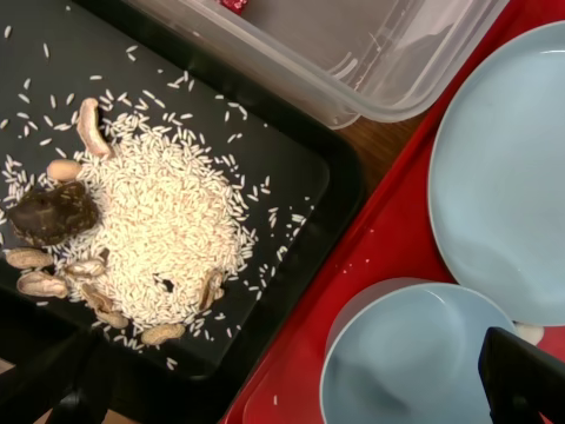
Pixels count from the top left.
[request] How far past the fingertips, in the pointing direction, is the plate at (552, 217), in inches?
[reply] ~6.1 inches.
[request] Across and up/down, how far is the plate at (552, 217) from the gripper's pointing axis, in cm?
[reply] Right by 16.9 centimeters, down by 4.1 centimeters.
